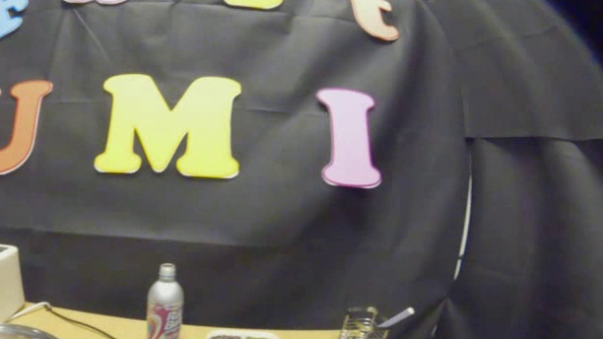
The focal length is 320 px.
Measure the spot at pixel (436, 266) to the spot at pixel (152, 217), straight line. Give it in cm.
85.3

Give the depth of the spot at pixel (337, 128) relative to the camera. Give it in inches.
34.1

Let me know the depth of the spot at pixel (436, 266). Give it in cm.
89.7

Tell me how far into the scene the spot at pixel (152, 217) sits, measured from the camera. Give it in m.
0.712

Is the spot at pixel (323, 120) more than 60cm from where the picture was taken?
yes

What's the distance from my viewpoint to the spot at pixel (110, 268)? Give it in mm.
654

